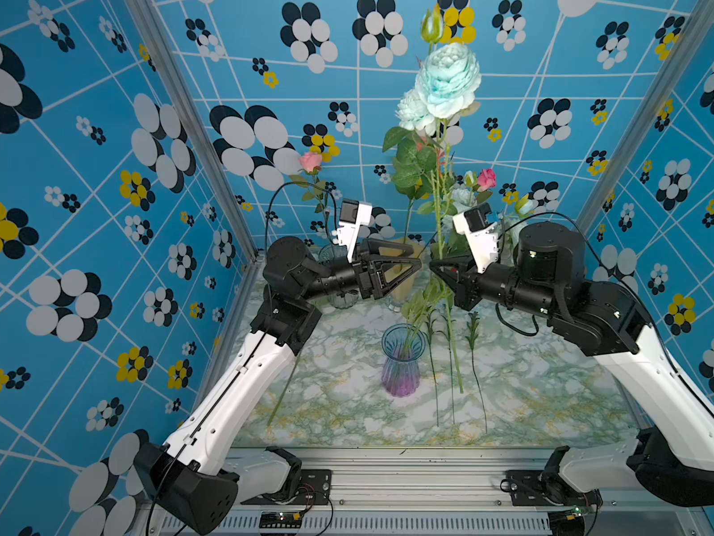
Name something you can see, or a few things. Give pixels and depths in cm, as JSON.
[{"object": "purple tinted glass vase", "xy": [403, 345], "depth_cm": 77.9}, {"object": "clear ribbed glass vase", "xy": [336, 253], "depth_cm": 97.1}, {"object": "yellow beige vase", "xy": [404, 292], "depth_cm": 96.0}, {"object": "small pink rose stem", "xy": [487, 178], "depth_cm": 78.8}]
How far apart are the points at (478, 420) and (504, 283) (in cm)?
53.8
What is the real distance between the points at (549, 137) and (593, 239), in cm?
40.2
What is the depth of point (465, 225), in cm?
46.4
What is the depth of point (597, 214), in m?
1.091
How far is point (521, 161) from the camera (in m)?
0.986
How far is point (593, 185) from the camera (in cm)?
105.2
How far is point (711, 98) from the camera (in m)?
0.703
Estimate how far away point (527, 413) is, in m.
0.865
